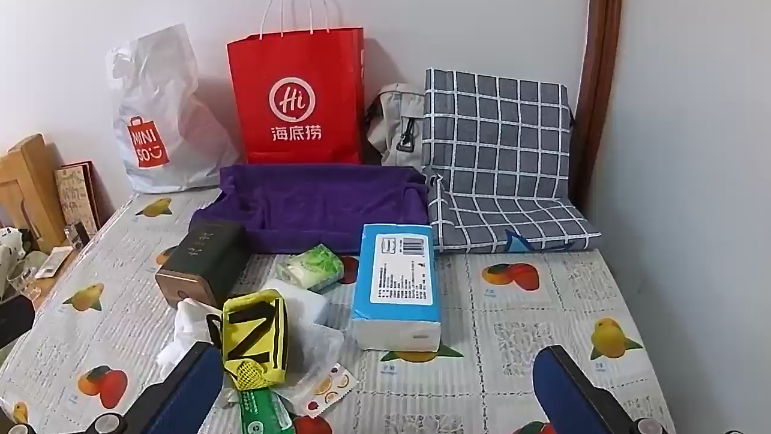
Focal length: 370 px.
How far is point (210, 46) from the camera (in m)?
0.653
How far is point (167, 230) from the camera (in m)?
0.569
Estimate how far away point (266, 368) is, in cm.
33.4
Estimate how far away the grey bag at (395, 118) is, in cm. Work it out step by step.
Actual size ≈ 15.1 cm
Edge pixels: (394, 165), (397, 83)
Apparent size = √((397 - 394)² + (165 - 83)²) = 82 px
Distance from the camera = focal length · actual size / apparent size = 370 · 15.1 / 82 = 68.1 cm
